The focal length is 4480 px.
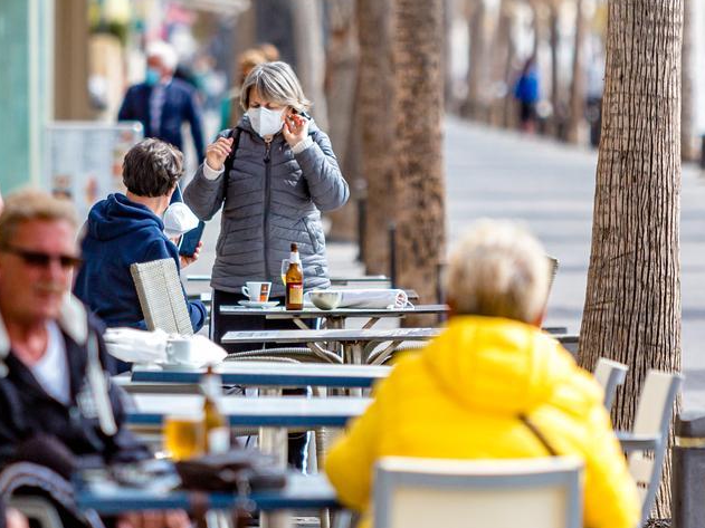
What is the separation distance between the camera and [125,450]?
35.9 feet

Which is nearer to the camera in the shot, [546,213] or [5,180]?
[5,180]

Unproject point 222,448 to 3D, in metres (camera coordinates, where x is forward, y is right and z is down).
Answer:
(10.47, -0.30, 0.43)

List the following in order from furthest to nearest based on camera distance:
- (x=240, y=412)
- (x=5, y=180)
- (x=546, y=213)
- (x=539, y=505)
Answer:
(x=546, y=213), (x=5, y=180), (x=240, y=412), (x=539, y=505)

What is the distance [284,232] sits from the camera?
2019cm

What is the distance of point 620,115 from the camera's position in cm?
1769

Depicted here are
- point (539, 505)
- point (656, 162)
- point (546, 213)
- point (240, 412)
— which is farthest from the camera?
point (546, 213)

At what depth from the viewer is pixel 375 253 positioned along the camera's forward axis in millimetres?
36753

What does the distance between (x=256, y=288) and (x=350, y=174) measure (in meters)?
29.2

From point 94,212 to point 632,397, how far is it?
2247 mm

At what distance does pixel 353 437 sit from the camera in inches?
396

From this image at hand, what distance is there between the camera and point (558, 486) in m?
9.43

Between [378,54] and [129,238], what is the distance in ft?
70.8

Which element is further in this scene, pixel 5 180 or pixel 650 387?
pixel 5 180

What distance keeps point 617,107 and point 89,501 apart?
8.26 meters

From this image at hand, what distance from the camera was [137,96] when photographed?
3707 cm

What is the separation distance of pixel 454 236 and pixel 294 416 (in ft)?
119

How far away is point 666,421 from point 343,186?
281 inches

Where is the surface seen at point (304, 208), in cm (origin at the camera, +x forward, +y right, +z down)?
(2019, -22, -25)

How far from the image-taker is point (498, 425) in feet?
32.2

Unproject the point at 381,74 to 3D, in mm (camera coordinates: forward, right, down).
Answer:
(38490, 250, -1632)

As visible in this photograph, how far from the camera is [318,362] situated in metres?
18.4
